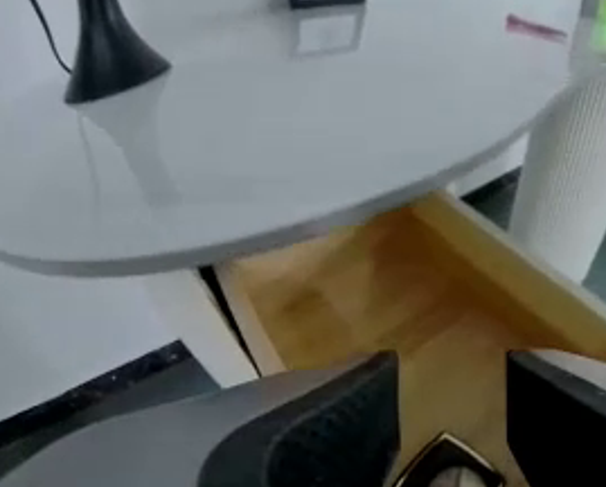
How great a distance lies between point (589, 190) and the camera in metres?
0.569

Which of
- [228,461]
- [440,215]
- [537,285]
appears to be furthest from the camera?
[440,215]

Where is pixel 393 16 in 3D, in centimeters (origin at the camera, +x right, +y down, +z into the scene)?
(11.0, -33.3, 42.7)

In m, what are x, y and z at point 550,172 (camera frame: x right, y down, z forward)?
(0.548, -0.152, 0.616)

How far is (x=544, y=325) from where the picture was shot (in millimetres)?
230

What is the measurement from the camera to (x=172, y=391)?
35.95 inches

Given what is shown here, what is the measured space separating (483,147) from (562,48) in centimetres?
31.8

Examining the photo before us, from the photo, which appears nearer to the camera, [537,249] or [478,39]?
[478,39]

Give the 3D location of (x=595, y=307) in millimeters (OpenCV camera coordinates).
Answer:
(198, 56, 181)

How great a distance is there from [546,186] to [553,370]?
76.5cm

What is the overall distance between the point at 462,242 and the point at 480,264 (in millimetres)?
27

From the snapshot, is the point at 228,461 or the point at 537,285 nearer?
the point at 228,461

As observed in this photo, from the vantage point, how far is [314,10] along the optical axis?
0.523m

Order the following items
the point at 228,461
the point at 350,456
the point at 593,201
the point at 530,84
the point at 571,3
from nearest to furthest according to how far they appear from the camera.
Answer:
the point at 228,461, the point at 350,456, the point at 530,84, the point at 593,201, the point at 571,3

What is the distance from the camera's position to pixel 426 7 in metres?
0.510

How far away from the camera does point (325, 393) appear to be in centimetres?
9.4

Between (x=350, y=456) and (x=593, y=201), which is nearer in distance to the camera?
(x=350, y=456)

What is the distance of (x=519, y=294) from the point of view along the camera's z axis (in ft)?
0.800

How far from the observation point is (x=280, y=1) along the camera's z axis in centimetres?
57.2

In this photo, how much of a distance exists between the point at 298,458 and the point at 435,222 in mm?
272

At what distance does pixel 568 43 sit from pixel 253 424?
1.677 ft

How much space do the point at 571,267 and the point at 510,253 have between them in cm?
77.3

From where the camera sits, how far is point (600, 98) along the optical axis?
427 millimetres
